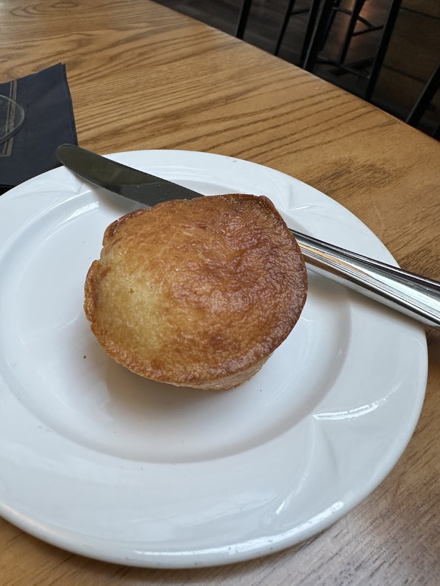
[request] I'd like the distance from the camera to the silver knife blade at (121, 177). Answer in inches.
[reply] 12.0 inches
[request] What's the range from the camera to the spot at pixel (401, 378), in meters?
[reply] 0.232 meters
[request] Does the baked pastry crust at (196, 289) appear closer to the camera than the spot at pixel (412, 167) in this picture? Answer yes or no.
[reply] Yes
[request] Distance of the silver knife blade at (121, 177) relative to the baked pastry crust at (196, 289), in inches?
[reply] 4.0 inches
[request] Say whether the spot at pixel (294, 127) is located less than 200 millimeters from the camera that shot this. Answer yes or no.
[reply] No
